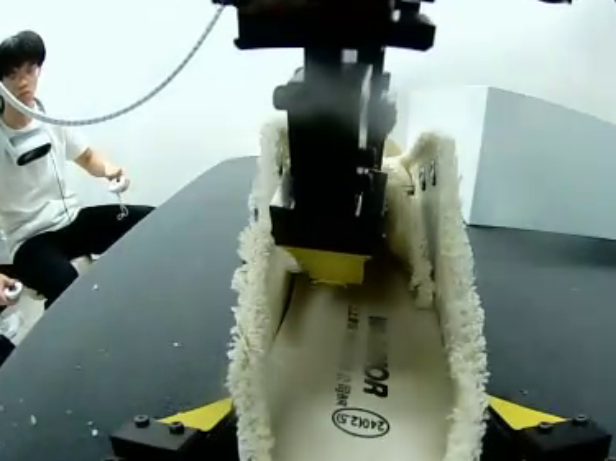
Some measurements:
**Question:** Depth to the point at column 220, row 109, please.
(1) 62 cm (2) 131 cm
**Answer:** (2)

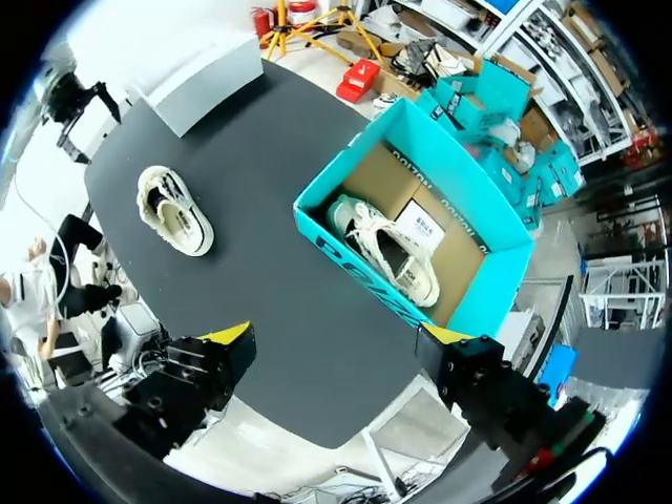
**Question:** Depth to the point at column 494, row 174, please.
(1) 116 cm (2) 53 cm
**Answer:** (1)

